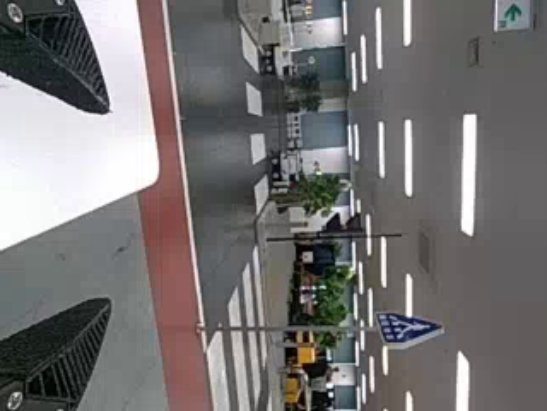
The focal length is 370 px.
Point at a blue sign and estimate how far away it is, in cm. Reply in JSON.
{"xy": [405, 329], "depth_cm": 291.7}
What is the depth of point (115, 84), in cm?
52.3
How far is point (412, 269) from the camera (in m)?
6.404
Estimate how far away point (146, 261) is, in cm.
235.8
